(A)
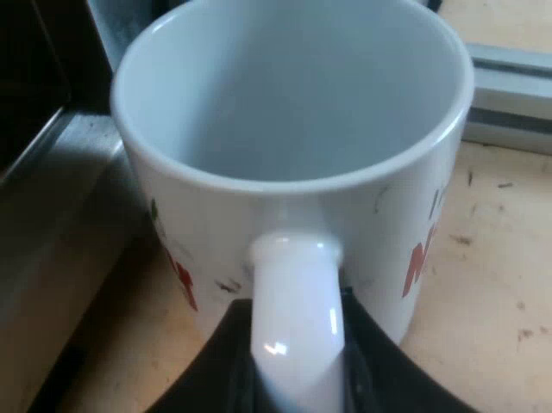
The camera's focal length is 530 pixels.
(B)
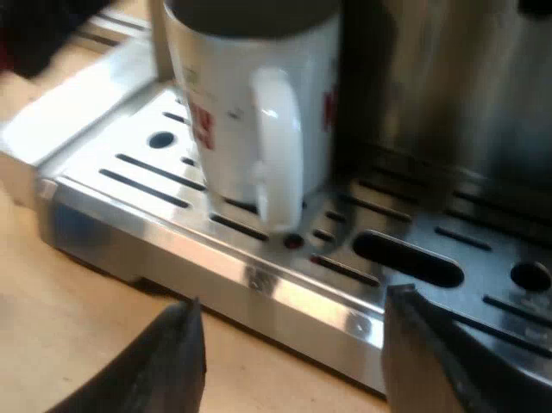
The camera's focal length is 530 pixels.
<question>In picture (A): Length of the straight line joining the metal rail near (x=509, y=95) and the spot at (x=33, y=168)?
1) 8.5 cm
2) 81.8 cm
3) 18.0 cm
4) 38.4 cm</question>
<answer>3</answer>
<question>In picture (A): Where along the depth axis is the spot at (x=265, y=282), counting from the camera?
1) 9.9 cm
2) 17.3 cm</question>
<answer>1</answer>
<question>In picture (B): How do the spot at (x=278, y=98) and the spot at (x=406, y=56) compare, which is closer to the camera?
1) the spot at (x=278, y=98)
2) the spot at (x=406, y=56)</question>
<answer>1</answer>
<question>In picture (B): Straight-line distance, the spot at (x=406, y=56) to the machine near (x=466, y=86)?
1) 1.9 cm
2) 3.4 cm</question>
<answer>2</answer>
